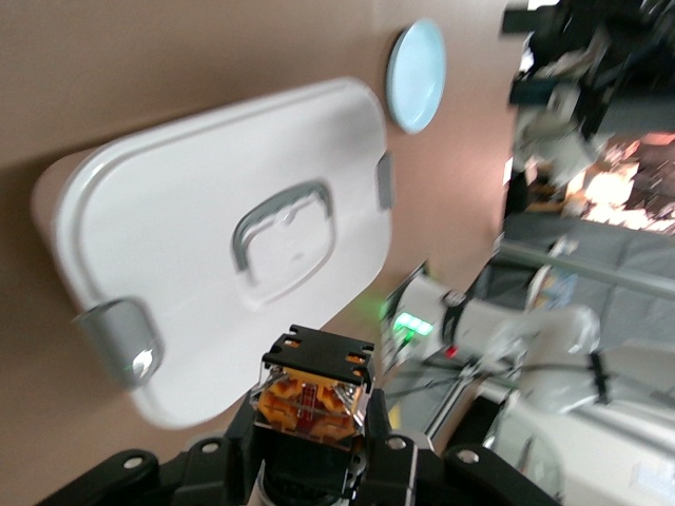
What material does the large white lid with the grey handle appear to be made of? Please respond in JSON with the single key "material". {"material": "plastic"}
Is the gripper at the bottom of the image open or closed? It appears closed.
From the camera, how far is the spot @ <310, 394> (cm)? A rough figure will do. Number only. 13
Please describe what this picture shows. The picture shows a black and orange gripper near a white lidded container with grey clasps and a light blue round dish on a brown surface, with a white robotic arm and assorted equipment in the background.
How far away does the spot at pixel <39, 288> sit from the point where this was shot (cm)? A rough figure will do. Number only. 36
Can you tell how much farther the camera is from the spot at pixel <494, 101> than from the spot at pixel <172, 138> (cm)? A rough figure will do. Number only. 84
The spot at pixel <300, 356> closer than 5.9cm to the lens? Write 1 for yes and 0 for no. 0
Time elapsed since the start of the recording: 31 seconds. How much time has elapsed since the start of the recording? The elapsed time is 31 seconds.
